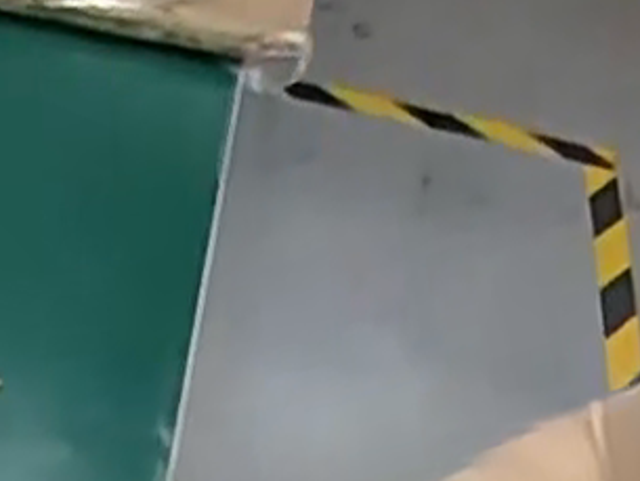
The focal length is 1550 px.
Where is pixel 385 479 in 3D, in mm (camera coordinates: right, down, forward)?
(81, 307, 2036)

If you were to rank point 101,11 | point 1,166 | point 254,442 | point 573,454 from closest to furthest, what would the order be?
point 573,454, point 101,11, point 1,166, point 254,442

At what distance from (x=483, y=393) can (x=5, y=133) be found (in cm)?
152.6

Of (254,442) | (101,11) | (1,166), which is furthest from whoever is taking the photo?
(254,442)

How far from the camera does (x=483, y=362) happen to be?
204.5 centimetres

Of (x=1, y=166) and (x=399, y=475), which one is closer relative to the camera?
(x=1, y=166)

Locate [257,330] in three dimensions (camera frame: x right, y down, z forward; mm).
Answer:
(-72, 103, 1781)

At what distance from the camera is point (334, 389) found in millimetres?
1901

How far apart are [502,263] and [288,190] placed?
38.3 cm

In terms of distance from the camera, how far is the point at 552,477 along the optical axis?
38.3 centimetres

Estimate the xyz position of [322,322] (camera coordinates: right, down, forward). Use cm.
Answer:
(0.2, 9.6, 183.6)

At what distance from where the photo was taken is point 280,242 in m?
1.736

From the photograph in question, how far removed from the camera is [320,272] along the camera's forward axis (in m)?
1.801

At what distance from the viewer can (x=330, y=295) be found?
1.824 metres

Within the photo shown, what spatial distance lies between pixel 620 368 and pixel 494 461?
143.7 cm

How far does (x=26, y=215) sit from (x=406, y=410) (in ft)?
4.552

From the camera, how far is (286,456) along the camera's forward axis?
190.6 centimetres

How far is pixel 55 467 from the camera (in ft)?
1.334

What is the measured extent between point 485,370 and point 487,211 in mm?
240

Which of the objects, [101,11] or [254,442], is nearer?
[101,11]

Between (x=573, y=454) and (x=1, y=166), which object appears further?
(x=1, y=166)

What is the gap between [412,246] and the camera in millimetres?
1869

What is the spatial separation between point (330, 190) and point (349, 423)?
34.0 cm
